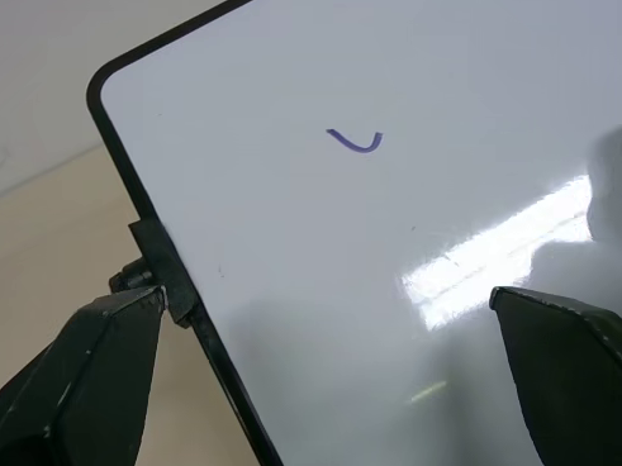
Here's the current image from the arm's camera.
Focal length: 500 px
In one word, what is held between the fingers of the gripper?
Nothing
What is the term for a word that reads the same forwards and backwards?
Such a word is called a palindrome.
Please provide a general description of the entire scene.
A glossy white surface with a black border and a rounded corner fills most of the view, bearing a short purple curve and a bright reflection of light. A dark fitting is attached along its left edge, and a beige area and a pale area lie beyond it. Two dark gripper fingers extend in from the lower left and lower right.
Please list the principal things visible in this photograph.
White panel, black edging, purple curved mark, black fitting, gripper fingers
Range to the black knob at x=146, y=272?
13.9 cm
